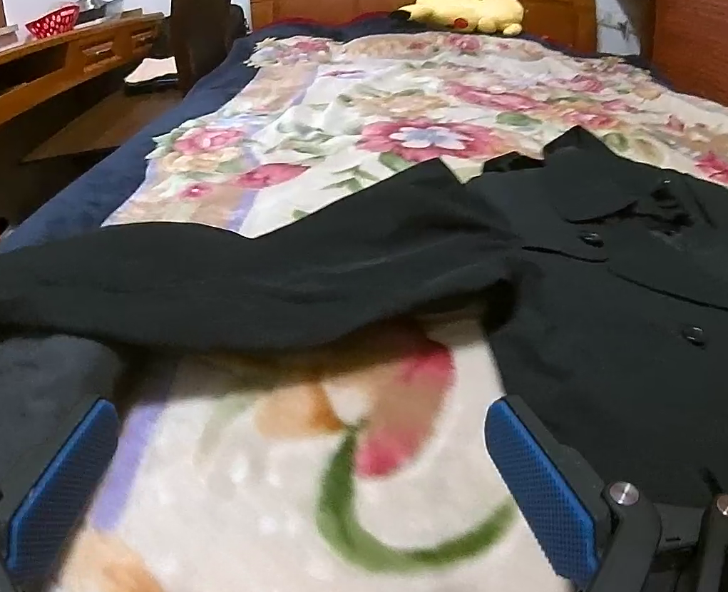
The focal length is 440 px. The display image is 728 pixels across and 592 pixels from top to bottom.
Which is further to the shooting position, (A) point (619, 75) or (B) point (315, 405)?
(A) point (619, 75)

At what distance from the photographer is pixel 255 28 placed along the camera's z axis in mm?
1451

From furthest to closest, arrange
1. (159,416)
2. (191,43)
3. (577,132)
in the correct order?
1. (191,43)
2. (577,132)
3. (159,416)

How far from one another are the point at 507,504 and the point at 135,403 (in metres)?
0.209

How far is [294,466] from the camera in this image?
20.3 centimetres

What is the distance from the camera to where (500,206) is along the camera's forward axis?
0.365 m

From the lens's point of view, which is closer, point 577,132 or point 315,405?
point 315,405

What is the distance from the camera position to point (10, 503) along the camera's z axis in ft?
0.178

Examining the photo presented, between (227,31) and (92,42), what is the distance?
0.462 metres

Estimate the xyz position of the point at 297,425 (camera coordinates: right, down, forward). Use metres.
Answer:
(-0.034, 0.068, 0.223)

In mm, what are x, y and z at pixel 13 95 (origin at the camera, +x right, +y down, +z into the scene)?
(-855, -497, 742)

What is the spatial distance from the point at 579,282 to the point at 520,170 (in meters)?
0.177

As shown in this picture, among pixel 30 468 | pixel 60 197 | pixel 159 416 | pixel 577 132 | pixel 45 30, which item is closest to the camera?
pixel 30 468

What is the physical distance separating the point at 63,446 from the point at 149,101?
131.7 cm

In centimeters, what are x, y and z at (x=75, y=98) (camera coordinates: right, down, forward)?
(-90.6, -63.4, 107.7)

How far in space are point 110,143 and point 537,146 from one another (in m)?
0.912

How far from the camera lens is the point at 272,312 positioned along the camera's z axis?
0.810 ft

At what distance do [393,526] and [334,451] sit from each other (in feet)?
0.165

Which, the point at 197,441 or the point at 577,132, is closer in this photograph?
the point at 197,441

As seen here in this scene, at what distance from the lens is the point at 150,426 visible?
214 mm

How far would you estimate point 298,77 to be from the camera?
0.938 metres

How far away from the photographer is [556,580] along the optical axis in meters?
0.151

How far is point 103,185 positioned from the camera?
0.470 meters
